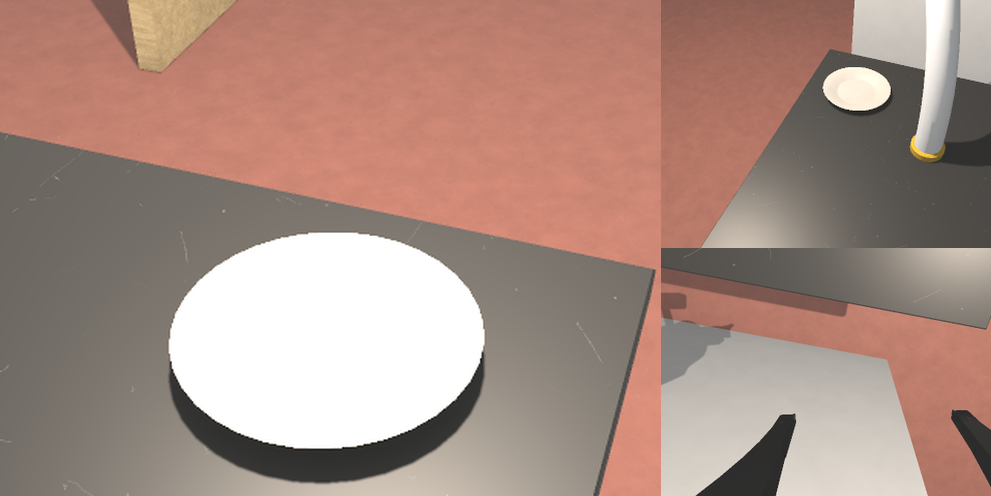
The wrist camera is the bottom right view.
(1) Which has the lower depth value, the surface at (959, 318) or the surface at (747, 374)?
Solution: the surface at (959, 318)
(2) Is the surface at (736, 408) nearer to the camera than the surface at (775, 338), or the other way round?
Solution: the surface at (736, 408)
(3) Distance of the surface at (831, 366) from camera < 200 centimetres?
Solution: yes
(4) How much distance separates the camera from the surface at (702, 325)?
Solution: about 116.3 centimetres
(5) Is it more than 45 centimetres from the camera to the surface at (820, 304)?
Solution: yes
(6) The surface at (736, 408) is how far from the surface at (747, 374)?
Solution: about 17.8 centimetres
